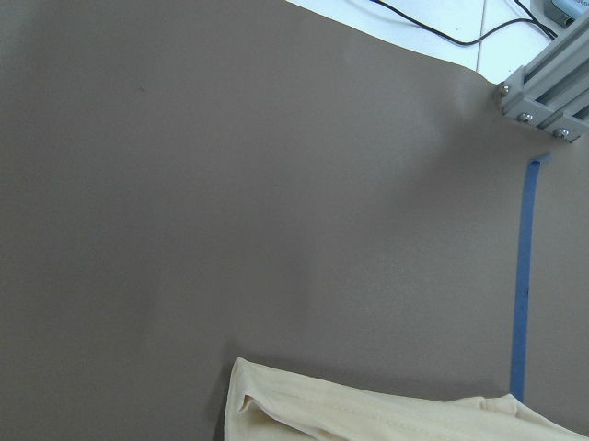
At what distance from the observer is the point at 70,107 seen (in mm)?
254

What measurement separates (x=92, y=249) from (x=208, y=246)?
61 mm

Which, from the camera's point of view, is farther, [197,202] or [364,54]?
[364,54]

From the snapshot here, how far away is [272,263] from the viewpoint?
0.827 feet

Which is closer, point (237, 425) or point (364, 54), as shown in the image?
point (237, 425)

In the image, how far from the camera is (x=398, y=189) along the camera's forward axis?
289 millimetres

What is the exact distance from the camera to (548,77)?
0.29 metres

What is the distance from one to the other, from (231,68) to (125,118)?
7.9cm

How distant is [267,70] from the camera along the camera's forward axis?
0.30 m

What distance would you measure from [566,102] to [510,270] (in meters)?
0.13

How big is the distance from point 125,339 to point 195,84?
0.16 m

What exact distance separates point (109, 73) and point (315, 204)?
0.15 m

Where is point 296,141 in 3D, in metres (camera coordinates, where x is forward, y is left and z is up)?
(0.283, -0.001, 0.054)

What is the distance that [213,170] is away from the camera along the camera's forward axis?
0.26m

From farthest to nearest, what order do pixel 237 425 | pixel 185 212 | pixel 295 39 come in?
pixel 295 39 > pixel 185 212 > pixel 237 425

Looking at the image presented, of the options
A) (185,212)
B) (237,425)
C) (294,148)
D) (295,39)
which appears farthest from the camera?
(295,39)

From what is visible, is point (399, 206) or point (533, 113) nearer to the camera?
point (399, 206)

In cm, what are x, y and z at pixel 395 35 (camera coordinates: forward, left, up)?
(48.8, -11.4, 21.4)

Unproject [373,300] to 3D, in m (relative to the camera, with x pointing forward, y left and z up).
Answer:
(0.259, -0.047, -0.047)

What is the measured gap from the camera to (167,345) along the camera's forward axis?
0.735 feet

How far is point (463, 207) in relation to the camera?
29.7 centimetres

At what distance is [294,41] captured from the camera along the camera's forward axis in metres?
0.31

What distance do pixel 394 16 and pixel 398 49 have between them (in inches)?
7.86
